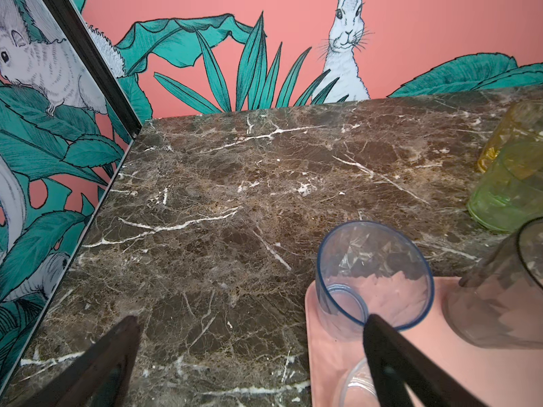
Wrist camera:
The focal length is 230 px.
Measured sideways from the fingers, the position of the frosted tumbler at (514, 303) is 21.2 centimeters to the right.
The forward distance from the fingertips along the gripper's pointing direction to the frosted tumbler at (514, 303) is 6.3 centimeters.
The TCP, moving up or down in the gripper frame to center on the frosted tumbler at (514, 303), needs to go 6.4 centimeters down.
